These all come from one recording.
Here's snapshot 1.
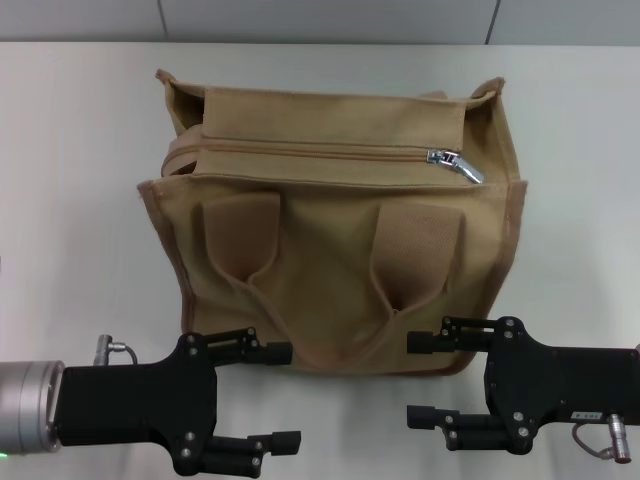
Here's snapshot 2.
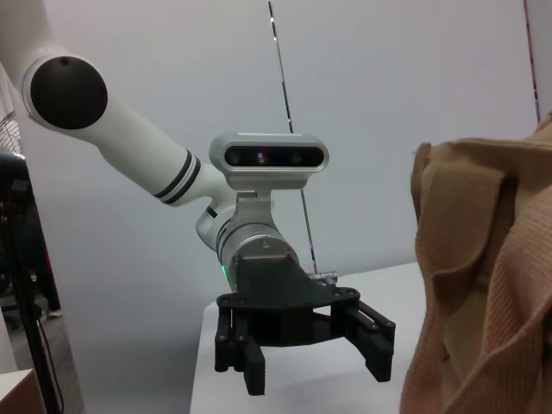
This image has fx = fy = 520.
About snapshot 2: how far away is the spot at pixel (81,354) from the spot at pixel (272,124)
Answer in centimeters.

roughly 46.0 cm

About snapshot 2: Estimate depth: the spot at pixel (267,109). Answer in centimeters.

roughly 81.2 cm

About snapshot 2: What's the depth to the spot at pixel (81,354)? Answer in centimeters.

roughly 80.6 cm

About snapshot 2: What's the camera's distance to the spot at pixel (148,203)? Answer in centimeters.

roughly 79.7 cm

